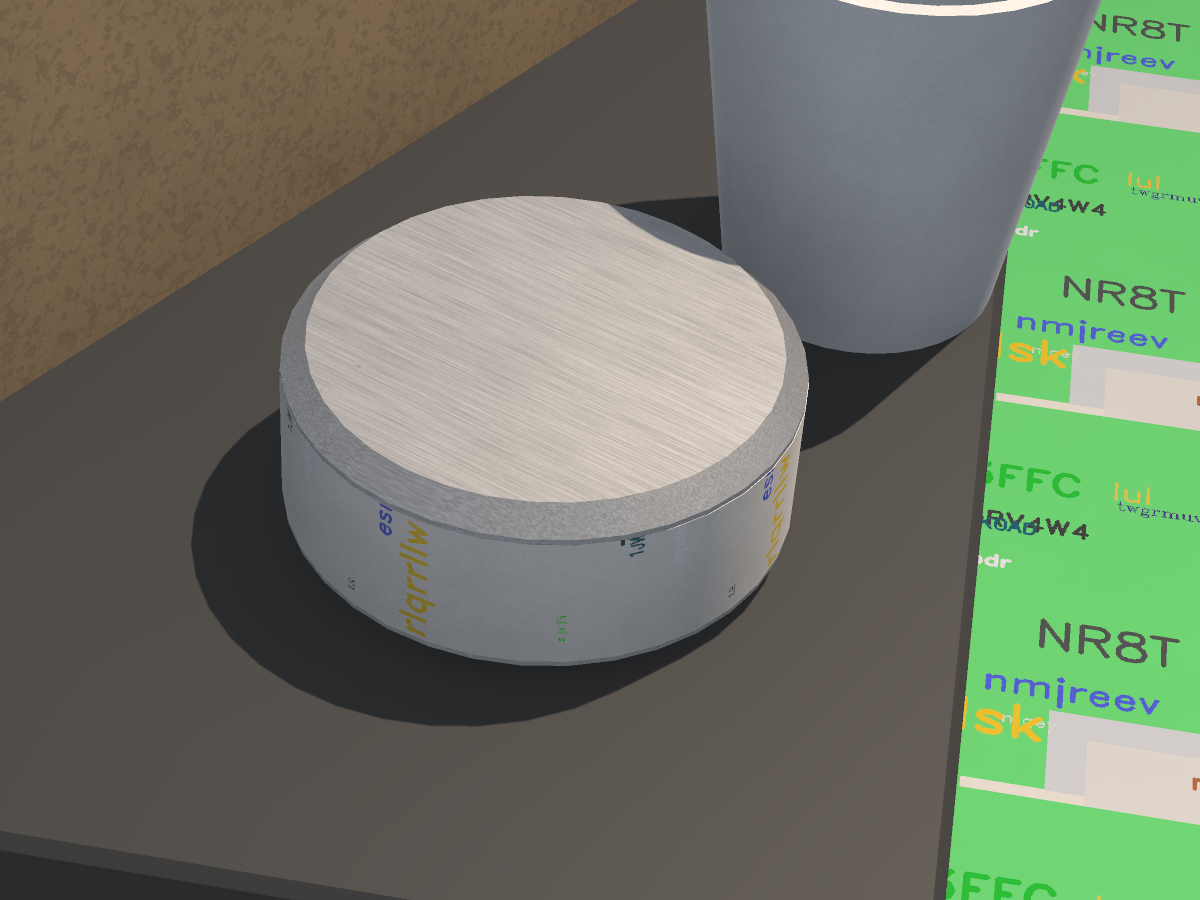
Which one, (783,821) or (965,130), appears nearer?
(783,821)

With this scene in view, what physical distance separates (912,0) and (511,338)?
11.9 centimetres

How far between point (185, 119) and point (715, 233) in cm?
10.4

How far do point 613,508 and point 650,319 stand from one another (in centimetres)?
4.5

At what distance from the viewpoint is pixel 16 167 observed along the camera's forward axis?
46.3 centimetres

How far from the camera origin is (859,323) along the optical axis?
1.657 ft

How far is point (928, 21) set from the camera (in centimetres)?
45.2

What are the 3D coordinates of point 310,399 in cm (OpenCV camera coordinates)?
(-4.5, -0.8, 44.1)

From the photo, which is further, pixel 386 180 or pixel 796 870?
pixel 386 180

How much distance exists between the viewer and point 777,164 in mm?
486

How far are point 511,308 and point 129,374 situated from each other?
0.077 metres

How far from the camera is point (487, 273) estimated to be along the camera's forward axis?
46.5cm

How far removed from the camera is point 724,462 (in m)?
0.434

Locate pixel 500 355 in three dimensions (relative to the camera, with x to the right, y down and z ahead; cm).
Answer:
(-1.6, -1.5, 45.0)

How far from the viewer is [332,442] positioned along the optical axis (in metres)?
0.435

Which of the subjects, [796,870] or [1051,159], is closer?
[796,870]

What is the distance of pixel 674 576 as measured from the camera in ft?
1.433
